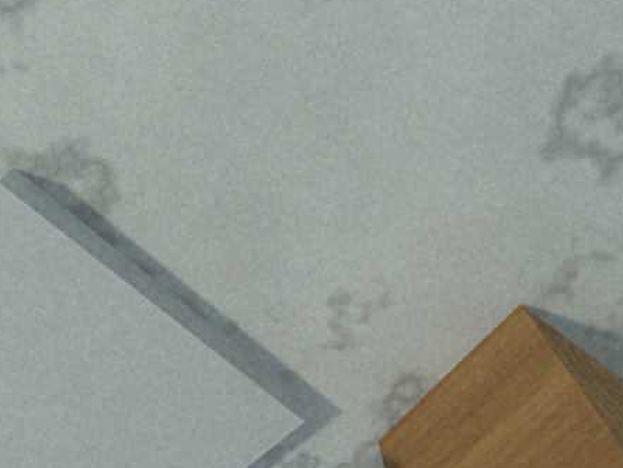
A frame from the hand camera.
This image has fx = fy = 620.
Of the tile at 51,390 and the cube at 549,458, the one nearer the lens is the cube.
In this image, the depth of the point at 131,363 is roughly 14 centimeters.
The distance from the camera to the point at 355,232 comes out to 14 centimeters.
Of the point at 35,33 and the point at 190,284, the more distant from the viewpoint is the point at 190,284.
The distance between the lens and the point at 476,392 is 14 centimeters.
Between the tile at 51,390 and the point at 80,145, the distance is 6 centimeters.
The range from the camera to the point at 80,145 is 12 centimeters.
The distance between the lens and the point at 396,241 is 14 centimeters.
